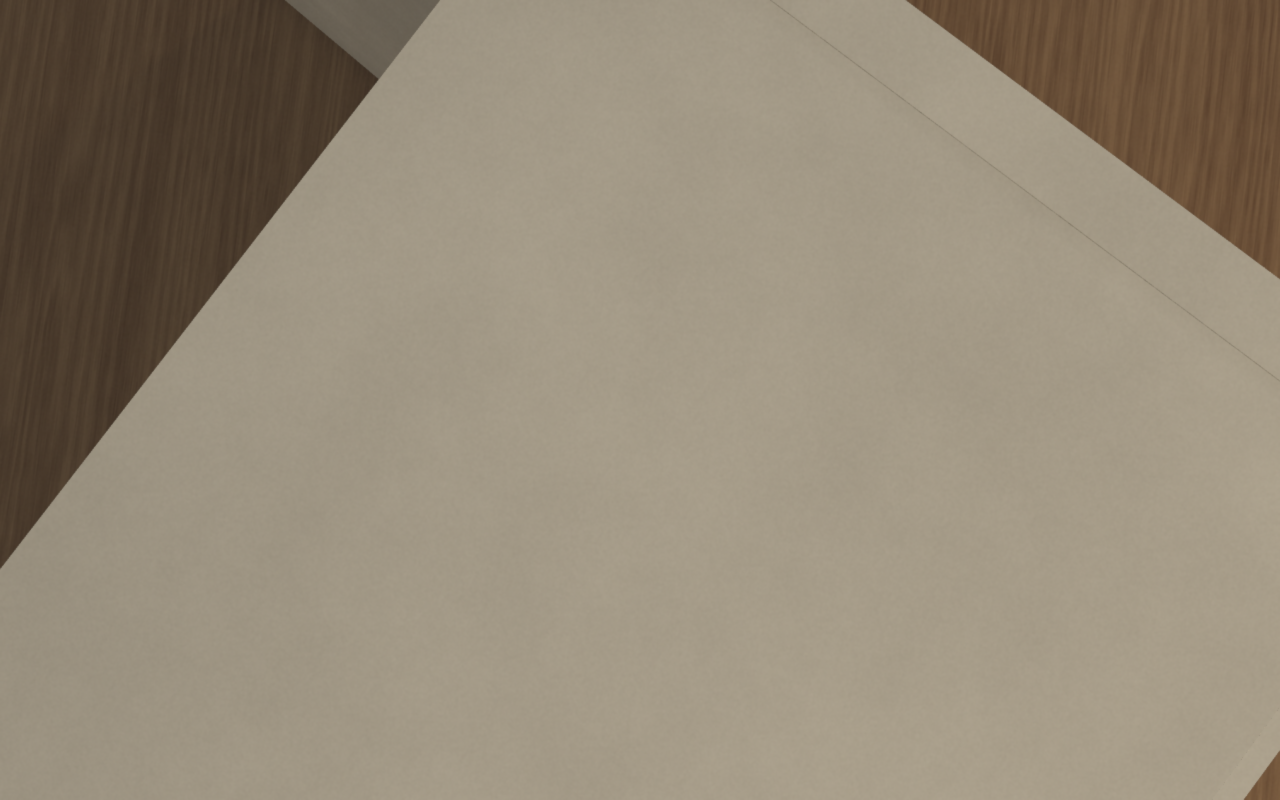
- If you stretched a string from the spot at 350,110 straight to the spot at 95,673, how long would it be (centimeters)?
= 68.4
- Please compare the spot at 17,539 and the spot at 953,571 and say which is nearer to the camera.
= spot at 953,571
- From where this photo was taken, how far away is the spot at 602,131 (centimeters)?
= 20.5
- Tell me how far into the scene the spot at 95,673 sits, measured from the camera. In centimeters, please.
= 20.1
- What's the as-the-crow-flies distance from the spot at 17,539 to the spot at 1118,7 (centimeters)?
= 80.5
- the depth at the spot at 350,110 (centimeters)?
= 83.5
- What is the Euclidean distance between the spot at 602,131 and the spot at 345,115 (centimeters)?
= 67.4
